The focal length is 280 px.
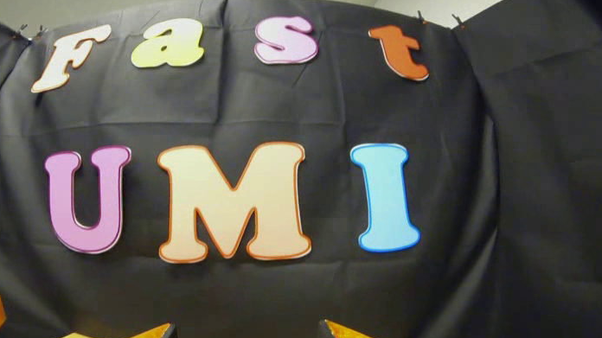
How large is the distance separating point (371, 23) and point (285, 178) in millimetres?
774

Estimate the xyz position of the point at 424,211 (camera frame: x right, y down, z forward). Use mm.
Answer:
(324, 112, 662)

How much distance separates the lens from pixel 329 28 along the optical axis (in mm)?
840

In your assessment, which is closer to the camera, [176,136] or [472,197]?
[176,136]

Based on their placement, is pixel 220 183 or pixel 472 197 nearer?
pixel 220 183

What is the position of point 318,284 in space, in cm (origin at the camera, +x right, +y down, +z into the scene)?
(5.0, 30.0, 59.1)

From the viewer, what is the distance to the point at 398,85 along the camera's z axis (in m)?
0.800

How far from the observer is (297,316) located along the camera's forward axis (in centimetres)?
57.0

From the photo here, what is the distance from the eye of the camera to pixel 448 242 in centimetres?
65.4

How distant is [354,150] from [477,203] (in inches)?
16.91

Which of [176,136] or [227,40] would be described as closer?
[176,136]

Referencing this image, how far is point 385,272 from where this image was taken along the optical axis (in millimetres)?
612

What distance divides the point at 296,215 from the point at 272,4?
0.841m

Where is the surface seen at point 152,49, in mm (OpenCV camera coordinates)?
(-411, -423, 668)

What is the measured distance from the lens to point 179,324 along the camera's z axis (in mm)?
531

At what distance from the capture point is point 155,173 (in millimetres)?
589

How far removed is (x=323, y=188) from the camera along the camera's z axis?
2.132 ft

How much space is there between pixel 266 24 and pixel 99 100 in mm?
581

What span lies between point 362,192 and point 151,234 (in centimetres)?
52.2

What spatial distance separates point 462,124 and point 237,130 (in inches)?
27.73

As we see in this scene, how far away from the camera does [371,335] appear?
579 mm
